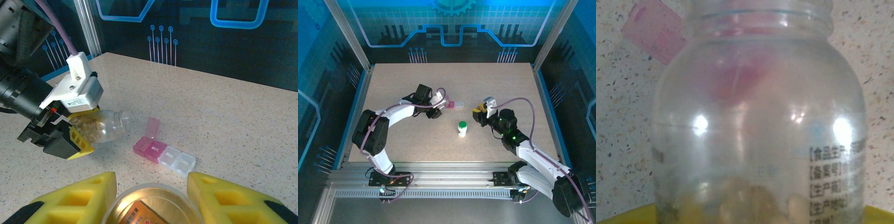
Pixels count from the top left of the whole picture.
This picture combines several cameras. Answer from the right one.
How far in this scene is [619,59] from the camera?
0.187 meters

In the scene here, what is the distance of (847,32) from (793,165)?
0.495 feet

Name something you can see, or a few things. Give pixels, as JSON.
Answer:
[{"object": "clear bottle", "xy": [758, 126]}]

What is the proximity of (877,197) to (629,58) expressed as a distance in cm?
19.5

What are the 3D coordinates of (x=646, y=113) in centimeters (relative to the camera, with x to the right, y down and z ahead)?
(-6.9, 0.1, 17.6)

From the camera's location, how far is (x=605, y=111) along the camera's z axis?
18.1 cm

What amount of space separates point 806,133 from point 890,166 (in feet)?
0.428

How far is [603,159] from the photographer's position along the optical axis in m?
0.174

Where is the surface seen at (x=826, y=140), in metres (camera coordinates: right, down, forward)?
(0.016, 0.005, 0.046)

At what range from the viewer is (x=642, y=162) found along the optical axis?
16.9 centimetres

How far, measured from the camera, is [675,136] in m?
0.046

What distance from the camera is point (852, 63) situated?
0.162 m

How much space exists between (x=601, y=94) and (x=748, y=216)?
17.9 cm

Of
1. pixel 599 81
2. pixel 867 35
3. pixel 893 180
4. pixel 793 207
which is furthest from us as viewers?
pixel 599 81

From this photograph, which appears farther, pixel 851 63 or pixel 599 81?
pixel 599 81

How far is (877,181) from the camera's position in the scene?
0.145 meters

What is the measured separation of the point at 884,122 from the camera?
0.151m

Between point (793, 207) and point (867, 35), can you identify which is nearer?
point (793, 207)
